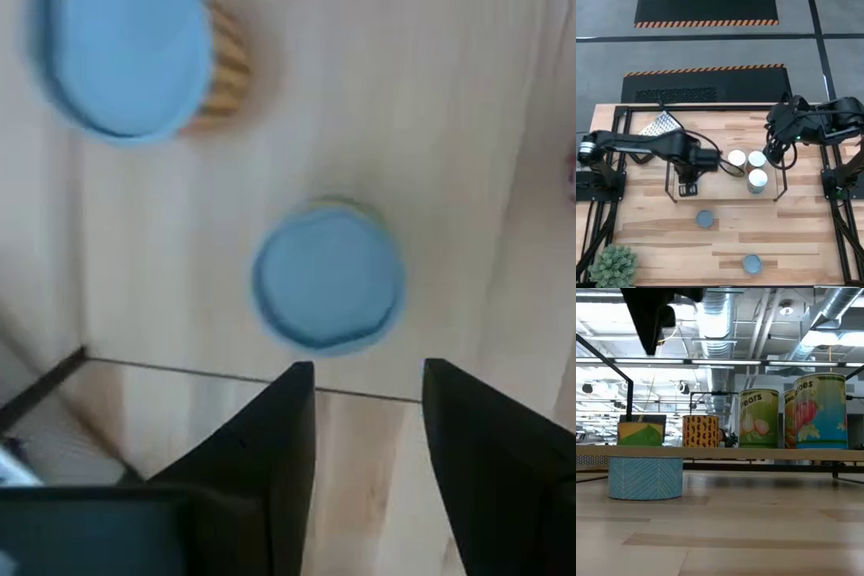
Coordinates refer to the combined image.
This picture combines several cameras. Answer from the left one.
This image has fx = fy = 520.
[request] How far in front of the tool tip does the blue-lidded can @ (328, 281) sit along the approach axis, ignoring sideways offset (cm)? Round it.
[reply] 11 centimetres
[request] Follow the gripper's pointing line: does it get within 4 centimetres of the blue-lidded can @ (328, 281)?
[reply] Yes
